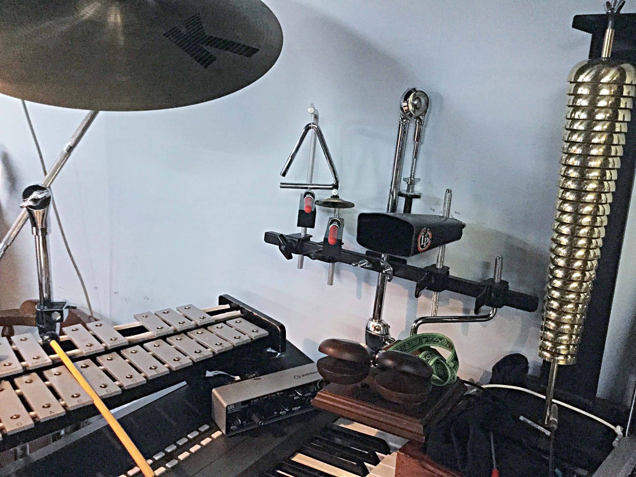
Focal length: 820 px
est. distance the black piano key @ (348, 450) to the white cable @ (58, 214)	1.01 m.
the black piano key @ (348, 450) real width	0.01 m.
